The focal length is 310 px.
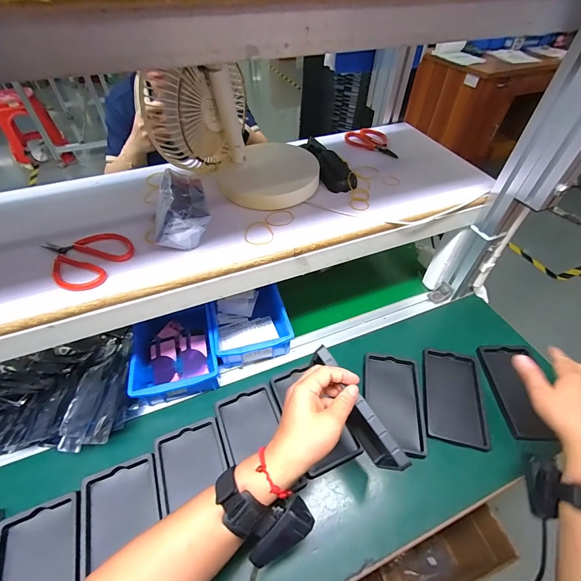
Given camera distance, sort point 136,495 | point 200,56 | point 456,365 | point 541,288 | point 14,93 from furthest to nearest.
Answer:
point 14,93, point 541,288, point 456,365, point 136,495, point 200,56

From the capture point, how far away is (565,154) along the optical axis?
0.389m

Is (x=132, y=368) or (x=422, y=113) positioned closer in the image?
(x=132, y=368)

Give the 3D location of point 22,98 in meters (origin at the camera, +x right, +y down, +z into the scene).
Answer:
(-1.688, -1.210, 1.934)

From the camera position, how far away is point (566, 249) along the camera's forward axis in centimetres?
185.8

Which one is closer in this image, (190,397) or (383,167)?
(190,397)

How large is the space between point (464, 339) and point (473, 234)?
20.0 cm

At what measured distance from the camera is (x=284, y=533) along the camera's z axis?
0.307 m

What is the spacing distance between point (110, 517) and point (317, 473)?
0.957ft

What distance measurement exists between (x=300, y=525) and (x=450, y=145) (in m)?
2.436

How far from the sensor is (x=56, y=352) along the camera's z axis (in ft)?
1.634

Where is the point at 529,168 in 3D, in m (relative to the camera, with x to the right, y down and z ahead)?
(0.337, -0.172, 0.433)

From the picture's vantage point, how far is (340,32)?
10.02 inches

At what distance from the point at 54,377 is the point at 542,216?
2.552 m

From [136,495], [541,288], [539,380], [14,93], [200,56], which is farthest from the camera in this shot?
[14,93]

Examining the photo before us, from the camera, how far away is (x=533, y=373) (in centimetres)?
41.0

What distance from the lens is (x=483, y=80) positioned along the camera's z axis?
179.4 cm

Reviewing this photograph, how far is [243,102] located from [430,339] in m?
0.543

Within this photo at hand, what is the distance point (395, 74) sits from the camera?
61.7 centimetres

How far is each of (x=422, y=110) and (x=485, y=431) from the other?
7.737ft

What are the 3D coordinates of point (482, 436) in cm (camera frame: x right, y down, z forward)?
(29.4, 22.4, 47.1)

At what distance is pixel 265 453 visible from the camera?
31.4 centimetres

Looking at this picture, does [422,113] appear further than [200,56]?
Yes
